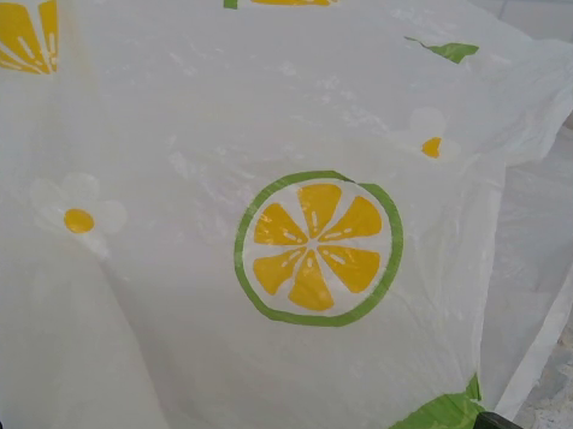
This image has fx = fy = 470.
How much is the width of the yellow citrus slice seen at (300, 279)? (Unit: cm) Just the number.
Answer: 6.4
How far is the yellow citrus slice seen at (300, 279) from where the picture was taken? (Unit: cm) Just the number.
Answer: 18.3
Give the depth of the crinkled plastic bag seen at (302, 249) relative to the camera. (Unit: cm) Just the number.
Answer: 18.4
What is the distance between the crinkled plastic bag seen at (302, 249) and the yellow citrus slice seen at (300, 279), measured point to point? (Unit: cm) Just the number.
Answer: 1.2
